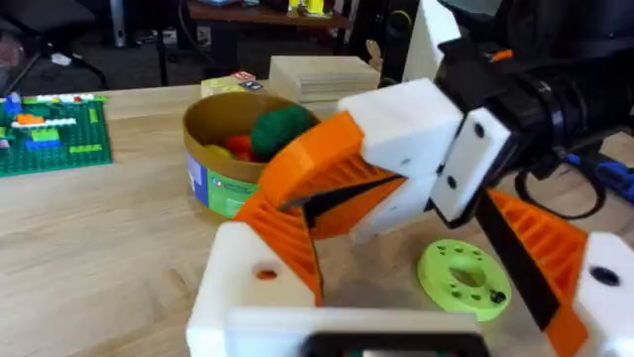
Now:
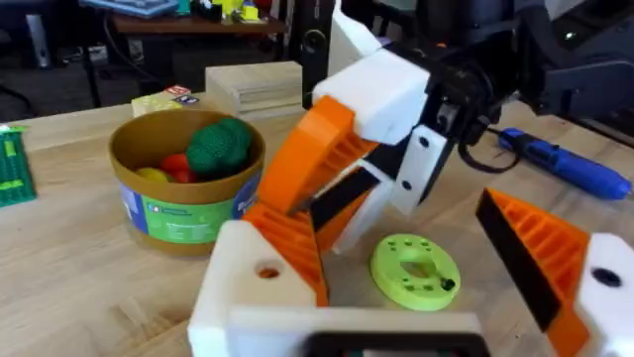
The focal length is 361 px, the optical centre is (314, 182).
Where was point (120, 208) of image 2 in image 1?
[185, 180]
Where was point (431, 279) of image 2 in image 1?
[480, 289]
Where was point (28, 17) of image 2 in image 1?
[111, 0]
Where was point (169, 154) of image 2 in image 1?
[235, 133]
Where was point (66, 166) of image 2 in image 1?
[139, 136]
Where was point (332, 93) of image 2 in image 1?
moved
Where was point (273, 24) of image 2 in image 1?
[337, 19]
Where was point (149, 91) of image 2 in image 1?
[211, 76]
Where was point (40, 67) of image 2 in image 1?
[116, 47]
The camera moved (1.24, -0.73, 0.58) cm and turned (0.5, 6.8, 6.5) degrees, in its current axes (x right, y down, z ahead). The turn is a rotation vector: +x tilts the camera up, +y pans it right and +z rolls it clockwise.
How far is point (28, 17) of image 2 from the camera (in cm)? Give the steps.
In image 1: (111, 0)
Lens distortion: small
With the camera's turn undone = (111, 0) rotated by (-0.5, -6.8, -6.5) degrees = (30, 18)
Shift in x = 30 - 28 = 2 px, too small to triangulate
Estimated depth: about 251.5 cm
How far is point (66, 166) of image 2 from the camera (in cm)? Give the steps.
In image 1: (139, 136)
Lens distortion: small
With the camera's turn undone = (139, 136) rotated by (-0.5, -6.8, -6.5) degrees = (79, 160)
Shift in x = 79 - 66 = 13 px
Pixels from centre = 79 - 314 = -235 px
Depth = (focal length * move right - pixels from centre * move ahead) / shift = (361 * 1.24 - (-235) * 0.58) / 13 = (447.64 - (-136.3)) / 13 = 583.94 / 13 = 44.9 cm
